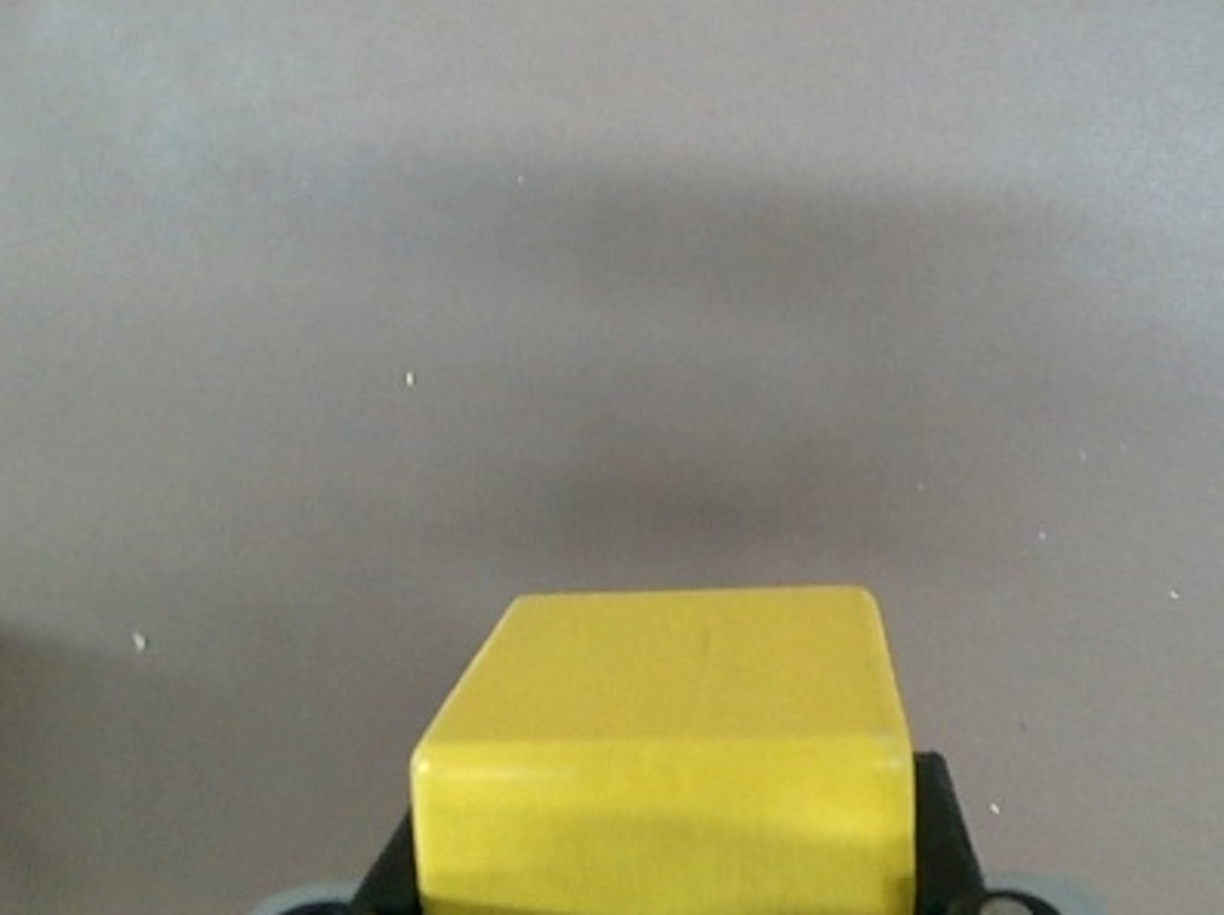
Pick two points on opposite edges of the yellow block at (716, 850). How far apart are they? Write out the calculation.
Real size ≈ 5.0 cm
Endpoints: (417, 850), (911, 850)
Size in the image = 911 - 417 = 494 px
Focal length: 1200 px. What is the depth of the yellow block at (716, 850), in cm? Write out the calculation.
Distance = focal length × real size / size in the image = 1200 × 5.0 / 494 = 12.1 cm
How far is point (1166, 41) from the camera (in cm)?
34.4
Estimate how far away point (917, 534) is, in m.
0.378
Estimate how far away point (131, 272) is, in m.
0.425
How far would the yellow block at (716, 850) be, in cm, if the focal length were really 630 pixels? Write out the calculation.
Distance = focal length × real size / size in the image = 630 × 5.0 / 494 = 6.4 cm
